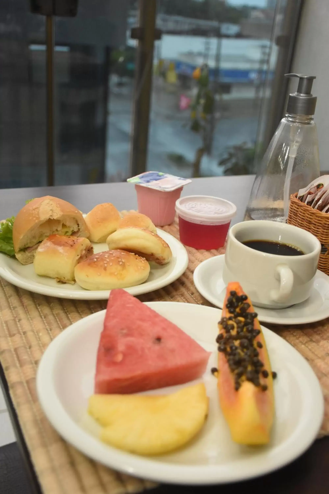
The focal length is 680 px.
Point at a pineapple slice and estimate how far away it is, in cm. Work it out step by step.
Pixel: (150, 419)
Endpoints: (99, 423), (206, 414)
Apparent size = √((206 − 99)² + (423 − 414)²) = 107 px
Physical size ≈ 7.1 cm
Distance from the camera = focal length × physical size / apparent size = 680 × 7.1 / 107 = 45.1 cm
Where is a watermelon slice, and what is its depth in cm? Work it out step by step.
Pixel: (143, 349)
Endpoints: (101, 332), (202, 374)
Apparent size = √((202 − 101)² + (374 − 332)²) = 109 px
Physical size ≈ 8.1 cm
Distance from the camera = focal length × physical size / apparent size = 680 × 8.1 / 109 = 50.5 cm
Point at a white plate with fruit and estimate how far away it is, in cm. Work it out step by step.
Pixel: (178, 408)
Endpoints: (38, 371), (322, 414)
Apparent size = √((322 − 38)² + (414 − 371)²) = 287 px
Physical size ≈ 20.1 cm
Distance from the camera = focal length × physical size / apparent size = 680 × 20.1 / 287 = 47.6 cm
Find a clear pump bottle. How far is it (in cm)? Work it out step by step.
Pixel: (287, 156)
Endpoints: (267, 219), (314, 76)
Apparent size = √((314 − 267)² + (219 − 76)²) = 151 px
Physical size ≈ 17.9 cm
Distance from the camera = focal length × physical size / apparent size = 680 × 17.9 / 151 = 80.6 cm
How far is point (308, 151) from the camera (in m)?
0.806
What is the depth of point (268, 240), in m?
0.666
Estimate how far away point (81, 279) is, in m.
0.643
